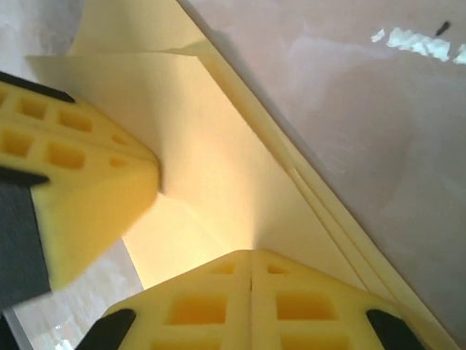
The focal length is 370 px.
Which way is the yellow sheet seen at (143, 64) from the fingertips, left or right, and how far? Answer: I'd say 3.3 centimeters to the left.
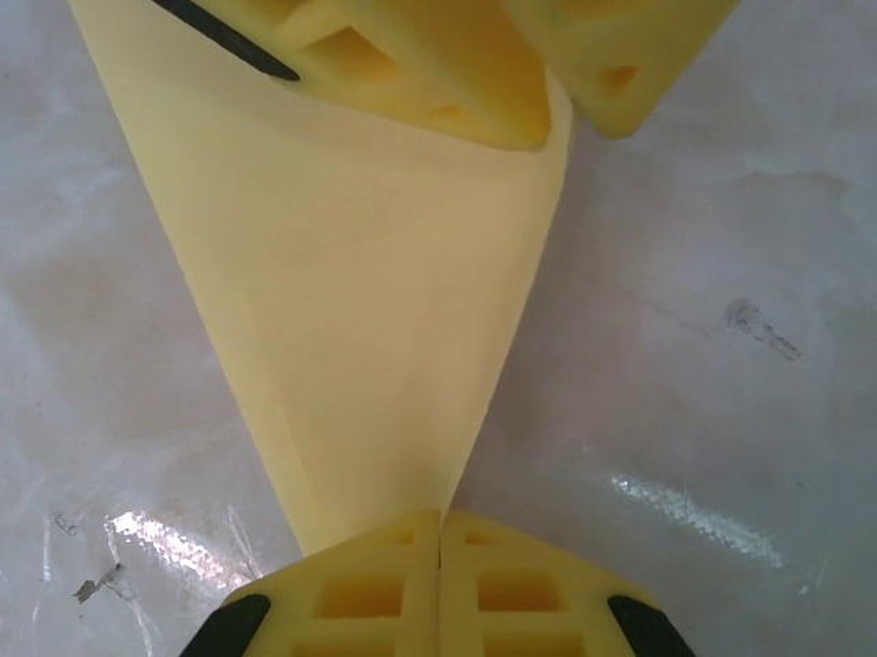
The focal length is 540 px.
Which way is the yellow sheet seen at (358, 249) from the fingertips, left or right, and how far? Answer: I'd say 1.6 centimeters to the left.
